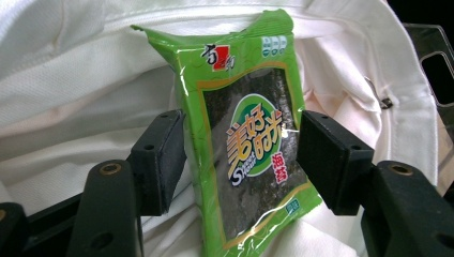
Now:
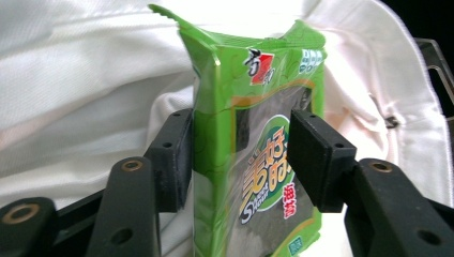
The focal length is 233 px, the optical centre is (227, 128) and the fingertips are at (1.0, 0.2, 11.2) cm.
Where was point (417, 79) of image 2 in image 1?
[409, 63]
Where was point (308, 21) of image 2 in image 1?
[308, 12]
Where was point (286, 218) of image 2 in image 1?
[279, 183]
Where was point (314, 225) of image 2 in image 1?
[310, 189]
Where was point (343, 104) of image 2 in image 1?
[342, 87]
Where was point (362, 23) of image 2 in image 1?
[358, 11]
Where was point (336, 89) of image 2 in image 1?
[336, 73]
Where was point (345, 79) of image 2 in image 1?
[344, 64]
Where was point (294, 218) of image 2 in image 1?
[288, 183]
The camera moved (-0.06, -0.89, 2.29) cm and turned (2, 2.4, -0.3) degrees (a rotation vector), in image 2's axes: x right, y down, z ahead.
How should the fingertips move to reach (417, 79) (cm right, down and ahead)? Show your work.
In image 1: (409, 63)
Lens distortion: small
With the camera's turn undone = (409, 63) rotated by (-2, -2.4, 0.3) degrees = (393, 74)
Shift in x = 393 - 417 = -24 px
Pixels from centre = 393 - 227 = 166 px
Depth = (focal length × move right - pixels from centre × move ahead) / shift = (233 × (-0.06) - 166 × 2.29) / (-24) = (-13.98 - 380.14) / (-24) = -394.12 / (-24) = 16.4 cm
Right of the camera = (x - centre x) × depth / focal length = (417 - 227) × 16.4 / 233 = 13.4 cm
Down from the camera = (y - centre y) × depth / focal length = (79 - 128) × 16.4 / 233 = -3.4 cm
Offset = (right, down, depth) - fingertips = (13.4, -3.4, 16.4) - (1.0, 0.2, 11.2) = (12.4, -3.6, 5.2) cm
Between the fingers? no
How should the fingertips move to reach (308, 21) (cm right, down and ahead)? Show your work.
In image 1: (308, 12)
Lens distortion: small, but the parallax is too slight for a reliable depth
Depth ≈ 15.9 cm
Right of the camera = (x - centre x) × depth / focal length = (308 - 227) × 15.9 / 233 = 5.5 cm
Down from the camera = (y - centre y) × depth / focal length = (21 - 128) × 15.9 / 233 = -7.3 cm
Offset = (right, down, depth) - fingertips = (5.5, -7.3, 15.9) - (1.0, 0.2, 11.2) = (4.5, -7.5, 4.7) cm
Between the fingers? no
